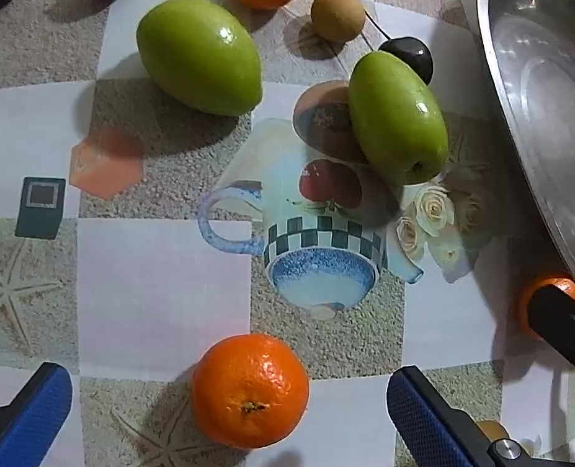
Which lies at a shorter distance from the camera: point 291,373 or point 25,391?
point 25,391
What's the z-distance of point 125,306 from the camera? No need to be exact.
~13 cm
Is it the case that point 270,75 lies farther from the camera than point 116,210?
yes
How distant is point 125,306 from point 201,190? No need to be exact.
~5 cm
